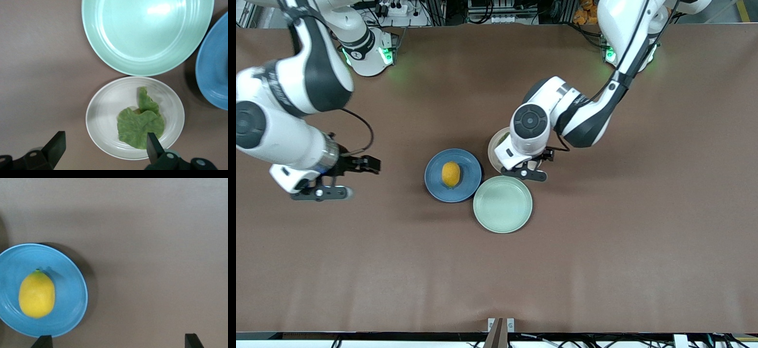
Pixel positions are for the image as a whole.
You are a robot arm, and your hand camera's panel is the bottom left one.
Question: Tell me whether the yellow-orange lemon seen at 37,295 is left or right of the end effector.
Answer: Left

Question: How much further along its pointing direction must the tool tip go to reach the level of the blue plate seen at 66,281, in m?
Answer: 0.269 m

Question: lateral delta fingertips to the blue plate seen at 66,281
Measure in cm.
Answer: Left: 11.7 cm

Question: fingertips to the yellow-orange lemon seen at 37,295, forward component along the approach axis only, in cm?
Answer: 22.6 cm

